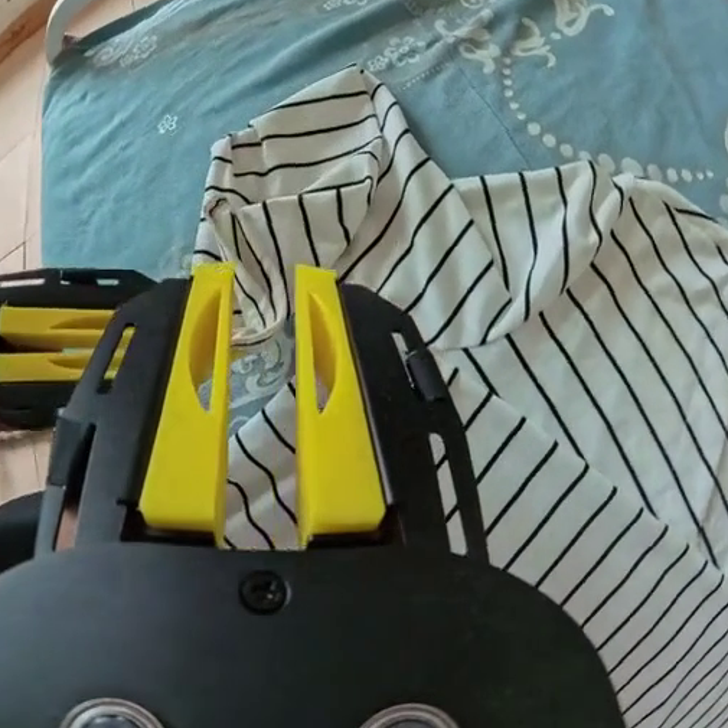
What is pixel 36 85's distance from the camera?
4.536 feet

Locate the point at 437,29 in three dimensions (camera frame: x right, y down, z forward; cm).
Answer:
(9.1, -31.0, 30.4)

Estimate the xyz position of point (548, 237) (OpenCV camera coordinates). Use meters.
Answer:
(0.132, -0.081, 0.264)

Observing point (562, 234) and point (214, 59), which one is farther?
point (214, 59)

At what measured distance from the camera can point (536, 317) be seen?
26.4cm

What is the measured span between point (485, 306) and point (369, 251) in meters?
0.09

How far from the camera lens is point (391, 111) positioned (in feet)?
0.93

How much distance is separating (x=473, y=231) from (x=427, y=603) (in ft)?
0.85

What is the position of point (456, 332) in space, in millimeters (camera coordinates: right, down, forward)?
(62, -20, 270)

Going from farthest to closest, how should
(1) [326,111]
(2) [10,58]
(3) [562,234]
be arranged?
(2) [10,58] > (1) [326,111] > (3) [562,234]

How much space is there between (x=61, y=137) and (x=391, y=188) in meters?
0.45

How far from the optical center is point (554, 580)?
25.2 centimetres

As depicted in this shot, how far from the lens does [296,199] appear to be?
280mm

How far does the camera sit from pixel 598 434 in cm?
25.8

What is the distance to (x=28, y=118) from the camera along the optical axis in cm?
135.4

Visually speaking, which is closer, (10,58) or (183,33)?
(183,33)

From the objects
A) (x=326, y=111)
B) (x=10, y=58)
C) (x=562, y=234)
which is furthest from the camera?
(x=10, y=58)

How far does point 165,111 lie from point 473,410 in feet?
1.38

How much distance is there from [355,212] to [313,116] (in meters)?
0.11

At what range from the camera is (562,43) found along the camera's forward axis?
28.6 cm

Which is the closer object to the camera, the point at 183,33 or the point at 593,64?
the point at 593,64

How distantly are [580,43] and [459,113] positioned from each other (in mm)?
157

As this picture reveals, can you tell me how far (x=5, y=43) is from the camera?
143.3 cm
